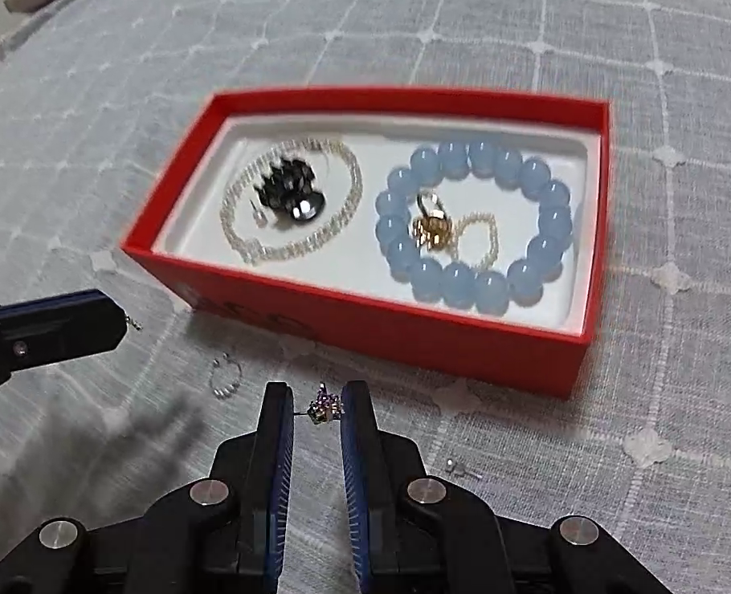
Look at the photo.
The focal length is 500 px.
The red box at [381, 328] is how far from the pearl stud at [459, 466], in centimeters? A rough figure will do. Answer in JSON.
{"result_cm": 6}

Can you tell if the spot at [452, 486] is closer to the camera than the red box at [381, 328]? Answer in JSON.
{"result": true}

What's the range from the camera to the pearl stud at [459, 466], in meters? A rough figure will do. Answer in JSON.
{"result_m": 0.17}

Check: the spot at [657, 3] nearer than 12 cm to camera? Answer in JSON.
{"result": false}

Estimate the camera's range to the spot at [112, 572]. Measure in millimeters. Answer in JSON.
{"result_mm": 61}

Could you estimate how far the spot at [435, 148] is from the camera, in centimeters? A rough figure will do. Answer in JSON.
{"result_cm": 19}

